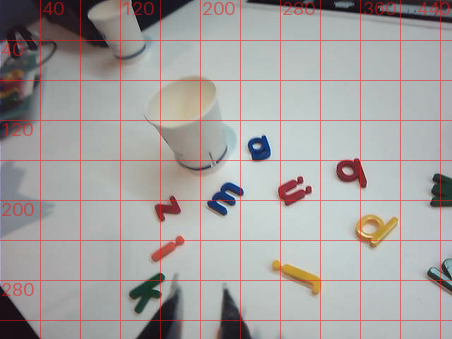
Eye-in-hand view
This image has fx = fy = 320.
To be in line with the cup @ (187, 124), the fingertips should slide 1.3 in to the left.
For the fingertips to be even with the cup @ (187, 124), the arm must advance 7.6 in.
